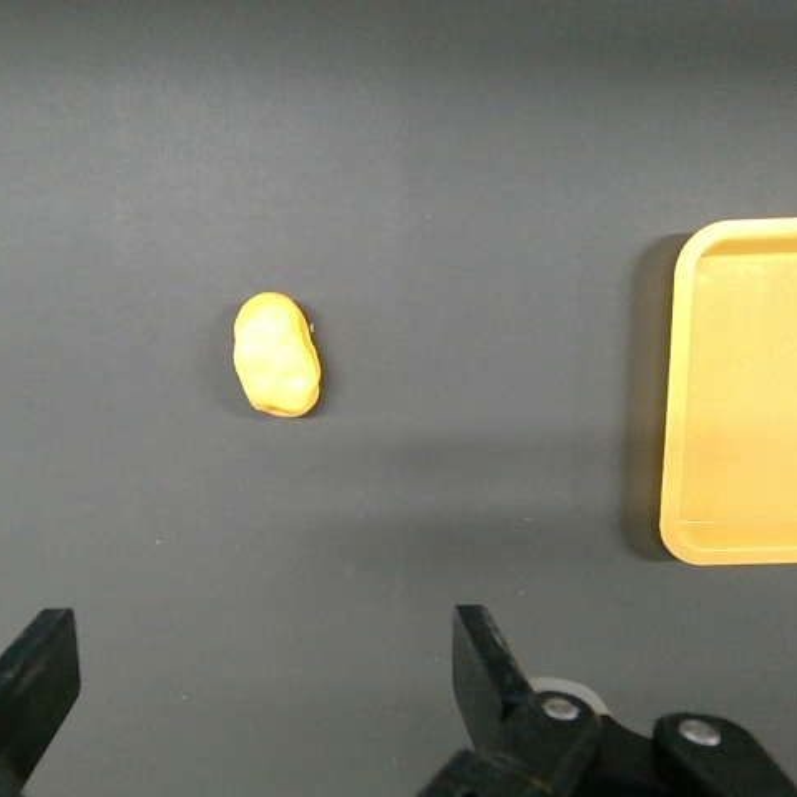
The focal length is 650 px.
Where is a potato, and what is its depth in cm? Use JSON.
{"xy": [279, 352], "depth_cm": 47.1}
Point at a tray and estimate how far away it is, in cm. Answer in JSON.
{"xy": [759, 533], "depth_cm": 52.0}
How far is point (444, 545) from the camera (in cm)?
53.8
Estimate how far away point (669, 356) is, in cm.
47.7
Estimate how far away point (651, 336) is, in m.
0.503
